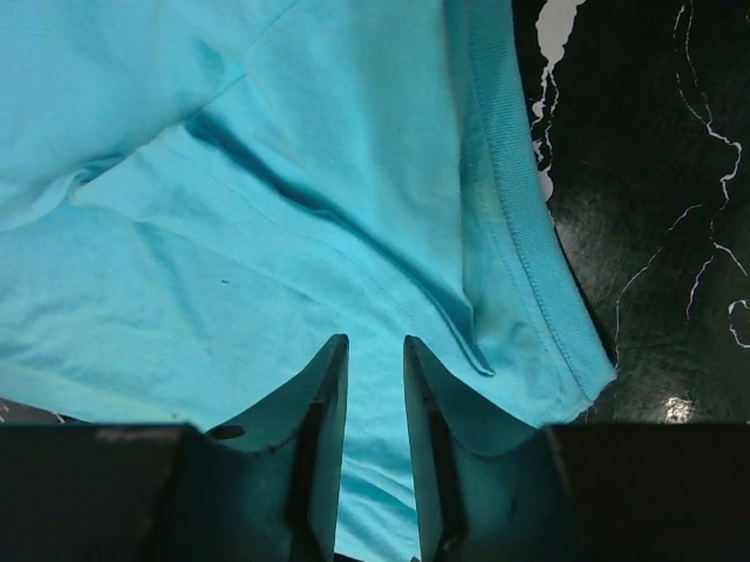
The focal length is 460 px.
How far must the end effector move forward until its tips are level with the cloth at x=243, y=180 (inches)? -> 2.7 inches
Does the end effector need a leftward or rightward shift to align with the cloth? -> Left
